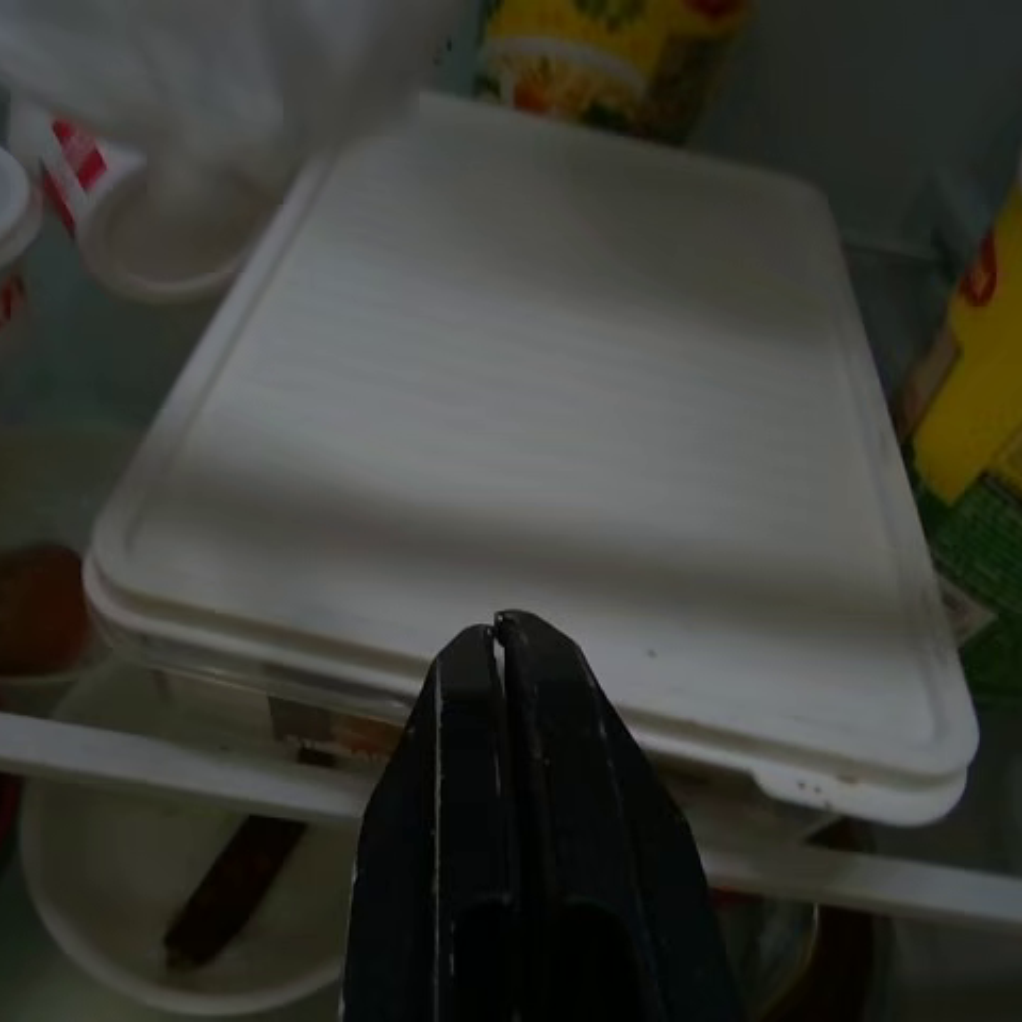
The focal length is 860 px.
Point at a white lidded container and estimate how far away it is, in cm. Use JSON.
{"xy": [526, 386], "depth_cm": 22.4}
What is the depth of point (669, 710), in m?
0.167
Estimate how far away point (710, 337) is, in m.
0.249
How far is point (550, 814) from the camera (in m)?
0.069
